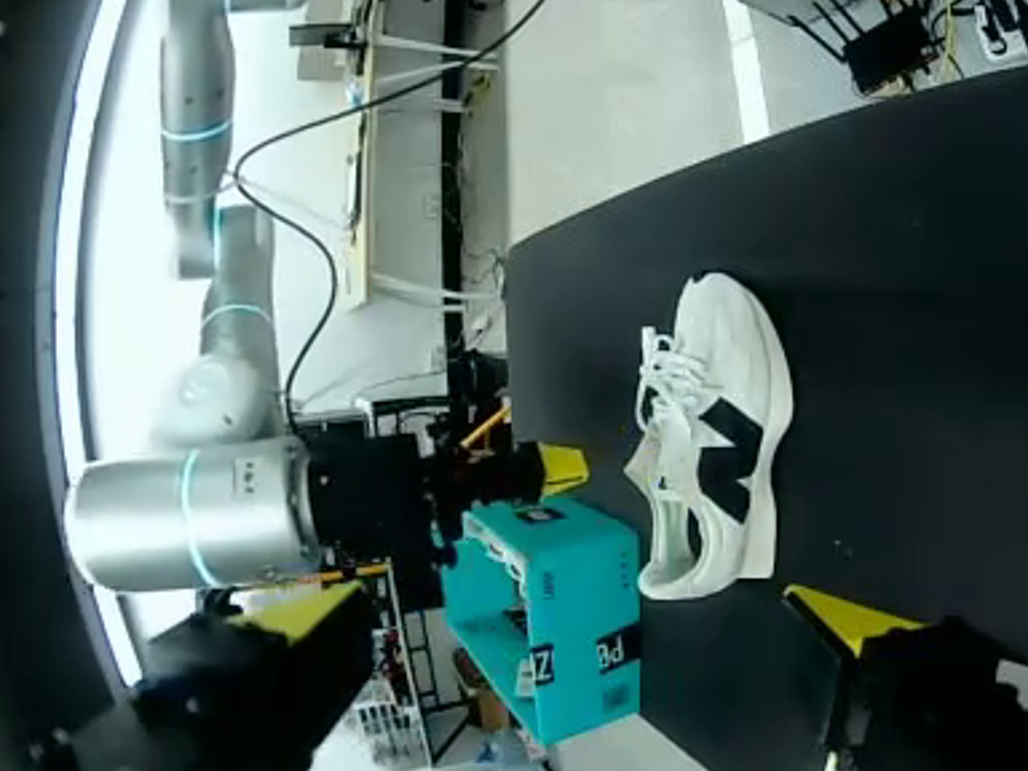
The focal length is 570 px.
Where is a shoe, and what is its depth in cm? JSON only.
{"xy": [721, 440], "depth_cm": 45.2}
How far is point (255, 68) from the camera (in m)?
2.76
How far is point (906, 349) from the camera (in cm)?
35.4
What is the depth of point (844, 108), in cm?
102.6
